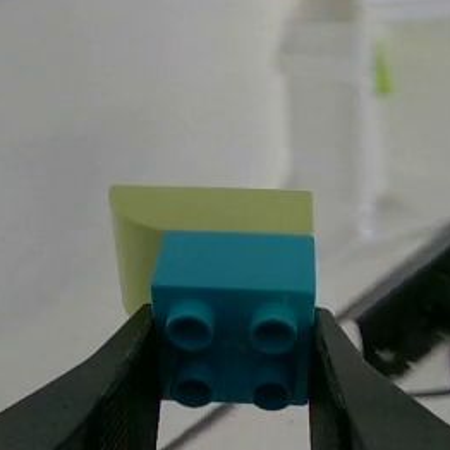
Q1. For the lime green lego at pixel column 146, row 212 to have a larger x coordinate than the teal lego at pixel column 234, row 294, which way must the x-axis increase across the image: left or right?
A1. Left

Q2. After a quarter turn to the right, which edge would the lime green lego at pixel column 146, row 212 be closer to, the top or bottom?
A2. Top

